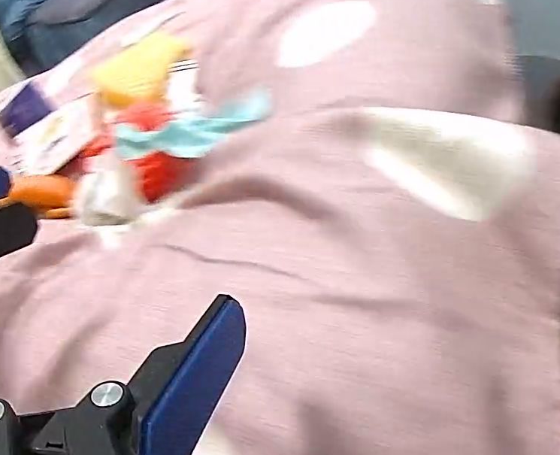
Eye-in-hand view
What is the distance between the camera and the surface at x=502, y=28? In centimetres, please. 33.5 centimetres.
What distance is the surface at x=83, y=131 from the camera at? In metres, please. 0.369 metres or so.
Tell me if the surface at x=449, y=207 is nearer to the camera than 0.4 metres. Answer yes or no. Yes
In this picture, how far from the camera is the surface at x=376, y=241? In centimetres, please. Around 16.2 centimetres.
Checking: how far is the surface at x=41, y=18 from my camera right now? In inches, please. Around 68.7 inches.
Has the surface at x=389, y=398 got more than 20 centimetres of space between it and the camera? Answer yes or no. No
